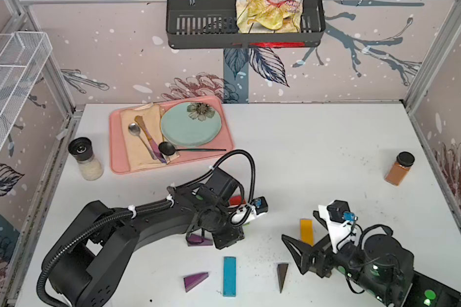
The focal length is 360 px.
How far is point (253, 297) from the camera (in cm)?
84.9
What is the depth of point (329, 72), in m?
1.183
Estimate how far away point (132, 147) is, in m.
1.112
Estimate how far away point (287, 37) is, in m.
0.888
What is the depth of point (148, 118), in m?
1.189
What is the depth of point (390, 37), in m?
1.082
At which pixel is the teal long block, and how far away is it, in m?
(229, 263), 0.877 m
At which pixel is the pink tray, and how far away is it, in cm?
(156, 132), 113.8 cm
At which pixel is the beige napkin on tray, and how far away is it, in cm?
(139, 159), 107.8 cm
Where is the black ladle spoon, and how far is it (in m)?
(165, 149), 1.088 m
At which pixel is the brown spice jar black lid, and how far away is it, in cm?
(395, 175), 99.1 cm
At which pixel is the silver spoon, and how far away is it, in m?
(134, 127), 1.145 m
